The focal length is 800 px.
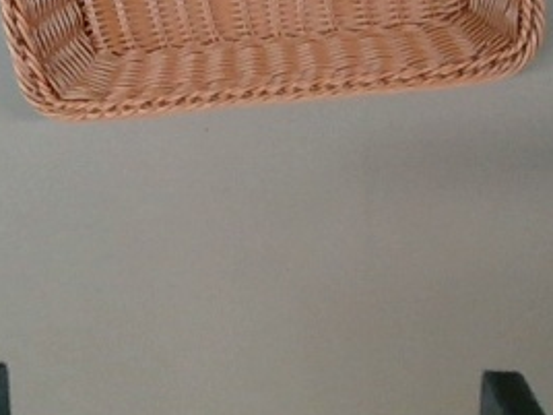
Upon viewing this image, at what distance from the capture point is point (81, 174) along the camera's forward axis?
60.5 centimetres

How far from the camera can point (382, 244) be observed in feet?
2.025

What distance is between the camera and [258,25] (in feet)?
1.837

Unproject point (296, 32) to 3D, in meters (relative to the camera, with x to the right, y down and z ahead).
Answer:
(0.014, -0.125, 0.561)

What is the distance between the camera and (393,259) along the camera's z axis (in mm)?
621

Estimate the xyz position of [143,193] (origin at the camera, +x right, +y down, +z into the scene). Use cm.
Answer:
(-10.0, -1.2, 60.9)

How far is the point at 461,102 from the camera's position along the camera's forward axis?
57.9cm

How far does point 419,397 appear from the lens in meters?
0.658

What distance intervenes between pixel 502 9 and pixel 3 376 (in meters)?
0.444

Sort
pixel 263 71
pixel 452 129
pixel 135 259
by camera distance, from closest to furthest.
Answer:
pixel 263 71 < pixel 452 129 < pixel 135 259

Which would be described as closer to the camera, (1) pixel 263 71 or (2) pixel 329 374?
(1) pixel 263 71

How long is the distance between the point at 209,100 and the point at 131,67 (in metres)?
0.073

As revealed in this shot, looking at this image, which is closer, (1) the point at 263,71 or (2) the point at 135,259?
(1) the point at 263,71

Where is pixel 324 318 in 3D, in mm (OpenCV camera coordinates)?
(38, 85, 638)

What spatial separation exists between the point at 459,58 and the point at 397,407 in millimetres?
294

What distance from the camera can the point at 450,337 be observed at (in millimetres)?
640

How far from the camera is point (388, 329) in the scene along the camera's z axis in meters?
0.640

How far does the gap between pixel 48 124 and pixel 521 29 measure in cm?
34.3

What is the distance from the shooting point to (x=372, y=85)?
518mm

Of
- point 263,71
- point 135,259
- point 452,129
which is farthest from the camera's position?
point 135,259

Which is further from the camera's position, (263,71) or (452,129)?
(452,129)

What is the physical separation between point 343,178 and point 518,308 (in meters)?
0.174

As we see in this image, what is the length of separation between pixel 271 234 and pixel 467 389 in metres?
0.203
